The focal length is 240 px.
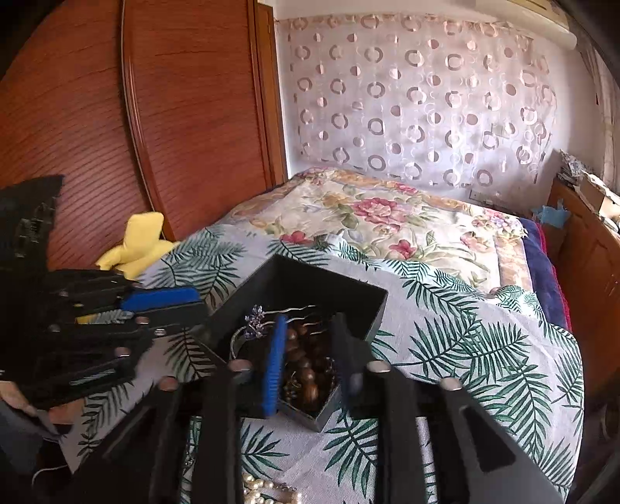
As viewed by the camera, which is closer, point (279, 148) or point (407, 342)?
point (407, 342)

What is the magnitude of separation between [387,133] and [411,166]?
0.335 metres

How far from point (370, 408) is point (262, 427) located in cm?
15.1

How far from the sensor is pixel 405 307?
0.842 ft

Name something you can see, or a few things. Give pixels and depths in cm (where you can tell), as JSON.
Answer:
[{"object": "yellow plush", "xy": [136, 244], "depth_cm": 52.0}, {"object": "black open box", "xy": [310, 287], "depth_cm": 24.6}, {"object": "purple flower", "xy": [256, 320], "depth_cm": 22.2}, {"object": "white pearl strand", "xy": [267, 489]}]

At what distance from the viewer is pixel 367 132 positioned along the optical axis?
1746mm

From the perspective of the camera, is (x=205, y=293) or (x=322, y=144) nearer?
(x=205, y=293)

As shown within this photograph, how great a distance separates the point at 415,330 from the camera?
0.230 metres

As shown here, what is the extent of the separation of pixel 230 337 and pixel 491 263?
897 mm

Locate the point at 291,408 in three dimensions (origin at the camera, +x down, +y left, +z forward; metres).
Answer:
(0.096, 0.011, 0.134)

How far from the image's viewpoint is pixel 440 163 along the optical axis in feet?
5.228

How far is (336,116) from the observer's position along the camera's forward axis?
1782 mm

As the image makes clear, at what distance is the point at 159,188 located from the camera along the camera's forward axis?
0.763 metres

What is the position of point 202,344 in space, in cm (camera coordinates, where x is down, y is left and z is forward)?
(6.9, 8.8, 17.6)

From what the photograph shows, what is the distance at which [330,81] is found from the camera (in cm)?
159.6

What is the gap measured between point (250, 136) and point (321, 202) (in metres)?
0.528

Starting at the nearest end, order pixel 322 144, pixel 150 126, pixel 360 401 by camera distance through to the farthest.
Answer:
1. pixel 360 401
2. pixel 150 126
3. pixel 322 144

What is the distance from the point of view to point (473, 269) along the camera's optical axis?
685mm
